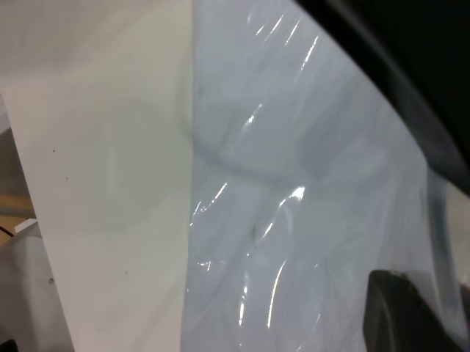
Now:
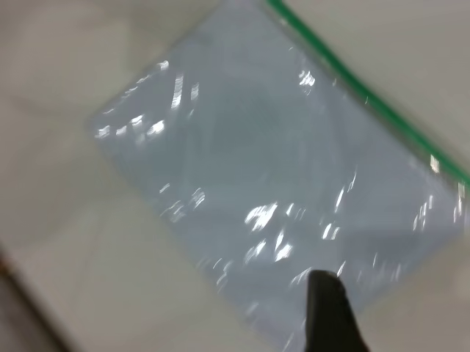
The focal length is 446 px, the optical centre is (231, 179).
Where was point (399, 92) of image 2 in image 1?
out of view
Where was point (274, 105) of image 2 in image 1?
out of view
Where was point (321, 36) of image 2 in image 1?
out of view
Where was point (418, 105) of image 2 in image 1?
out of view
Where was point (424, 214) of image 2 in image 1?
out of view
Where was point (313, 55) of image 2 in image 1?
out of view
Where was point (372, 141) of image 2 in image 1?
out of view
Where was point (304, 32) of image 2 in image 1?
out of view
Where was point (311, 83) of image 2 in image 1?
out of view
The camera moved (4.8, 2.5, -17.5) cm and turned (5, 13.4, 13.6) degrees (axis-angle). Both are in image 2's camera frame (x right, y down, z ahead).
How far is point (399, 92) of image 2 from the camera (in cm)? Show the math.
Same point in image 1: out of view, so can't triangulate
Depth by eye ~ 39.5 cm
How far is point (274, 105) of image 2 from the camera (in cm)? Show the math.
Same point in image 1: out of view, so can't triangulate
Depth by eye ~ 41.0 cm
